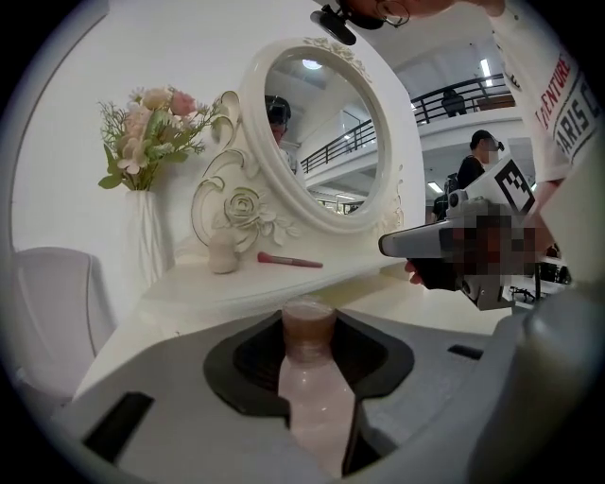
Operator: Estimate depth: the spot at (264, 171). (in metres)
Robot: 0.239 m from the camera.
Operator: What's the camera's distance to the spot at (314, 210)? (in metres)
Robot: I'd say 0.297 m.
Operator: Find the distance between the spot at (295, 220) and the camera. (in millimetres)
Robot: I'd say 292 mm.
